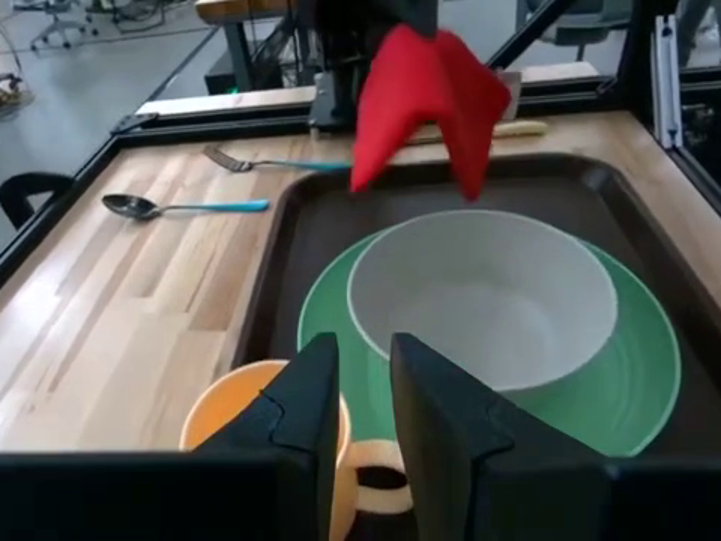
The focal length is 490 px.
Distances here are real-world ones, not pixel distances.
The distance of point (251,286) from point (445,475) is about 406 mm.
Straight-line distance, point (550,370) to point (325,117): 477 mm.
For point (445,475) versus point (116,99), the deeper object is point (116,99).
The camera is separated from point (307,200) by 556 mm.
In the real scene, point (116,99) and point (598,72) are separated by 3570 mm, point to point.
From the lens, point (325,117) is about 682 mm away.
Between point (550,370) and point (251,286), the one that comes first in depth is point (550,370).
